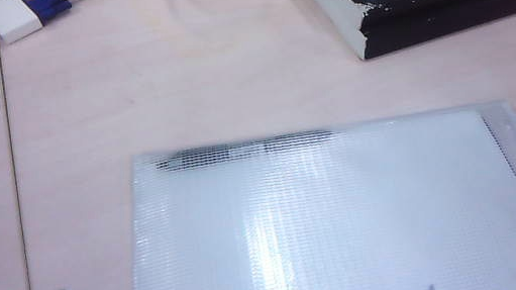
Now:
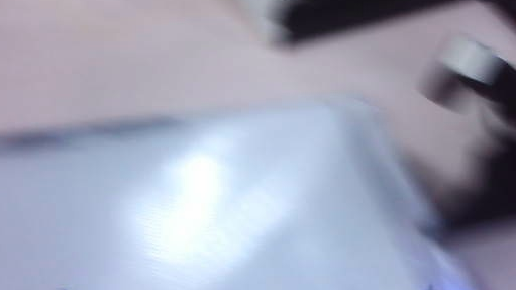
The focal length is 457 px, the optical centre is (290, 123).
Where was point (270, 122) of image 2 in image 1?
[355, 134]
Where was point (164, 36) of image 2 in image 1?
[250, 52]
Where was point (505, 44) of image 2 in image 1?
out of view
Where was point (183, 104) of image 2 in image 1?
[269, 117]
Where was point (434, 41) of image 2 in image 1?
out of view
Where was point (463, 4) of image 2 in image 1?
out of view
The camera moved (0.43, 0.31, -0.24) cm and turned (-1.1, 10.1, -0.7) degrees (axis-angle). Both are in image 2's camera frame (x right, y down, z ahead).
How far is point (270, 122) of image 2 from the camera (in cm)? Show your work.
Match in image 1: (355, 134)
Lens distortion: small
Corrected for the turn = (355, 134) rotated by (1.1, -10.1, 0.7) degrees = (274, 125)
Parallax in x = 274 − 270 = 4 px, too small to triangulate
Estimated depth ≈ 39.6 cm
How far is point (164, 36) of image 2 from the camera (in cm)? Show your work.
Match in image 1: (250, 52)
Lens distortion: small
Corrected for the turn = (250, 52) rotated by (1.1, -10.1, 0.7) degrees = (167, 40)
Parallax in y = 40 − 36 = 4 px, too small to triangulate
Estimated depth ≈ 44.0 cm
